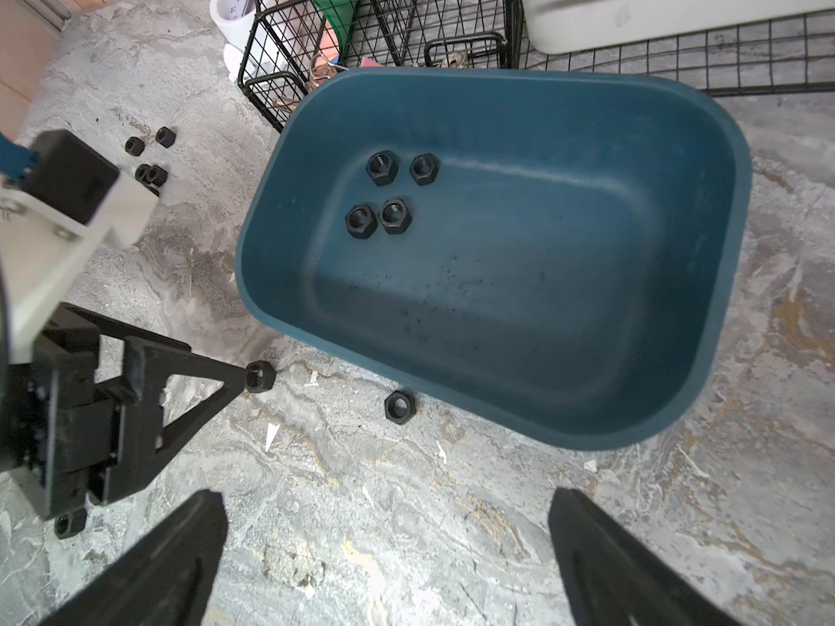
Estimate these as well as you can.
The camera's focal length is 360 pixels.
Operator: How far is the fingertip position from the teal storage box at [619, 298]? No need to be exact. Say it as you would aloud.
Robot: Seven inches.
